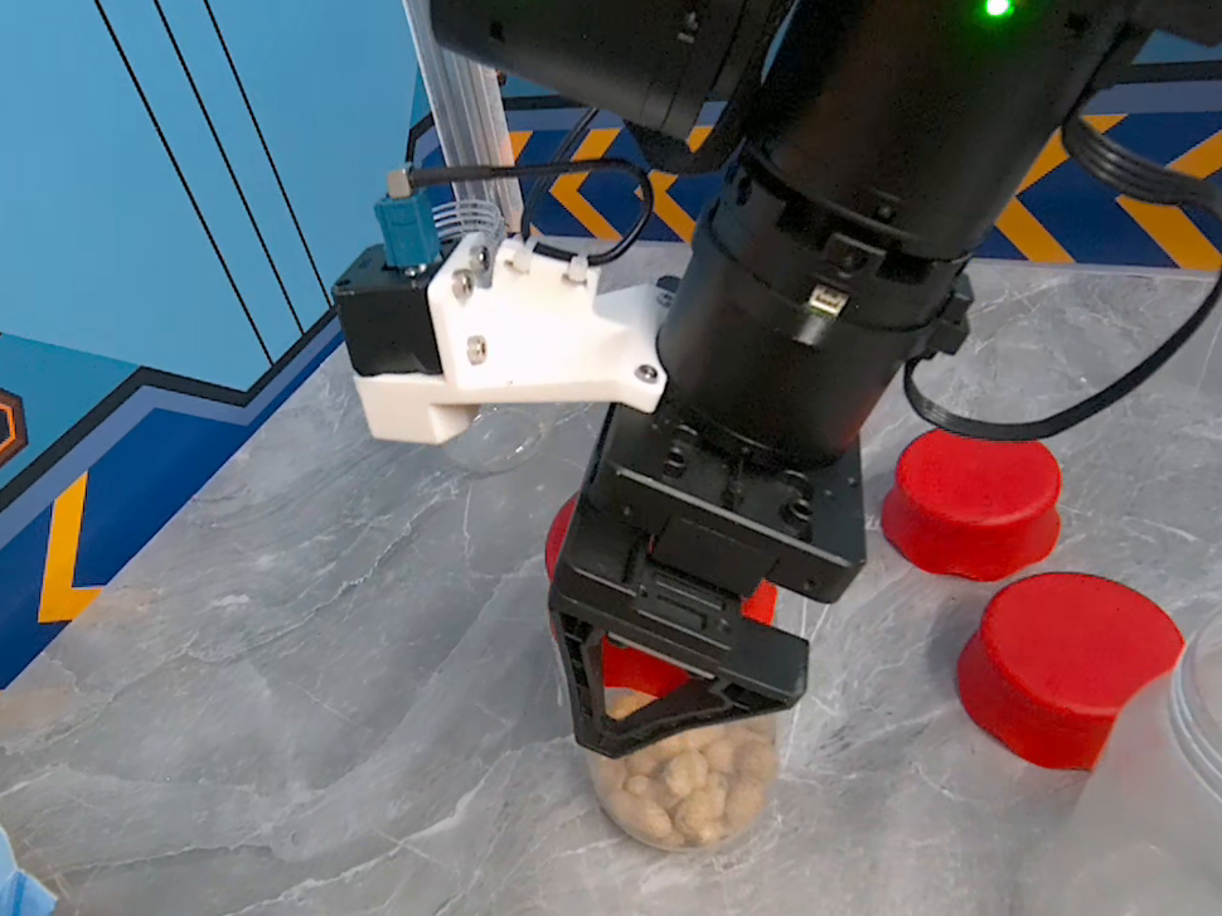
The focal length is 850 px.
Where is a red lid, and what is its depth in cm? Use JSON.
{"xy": [1077, 639], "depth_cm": 31.5}
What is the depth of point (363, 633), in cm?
44.8
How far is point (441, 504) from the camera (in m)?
0.501
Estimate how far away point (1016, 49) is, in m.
0.147
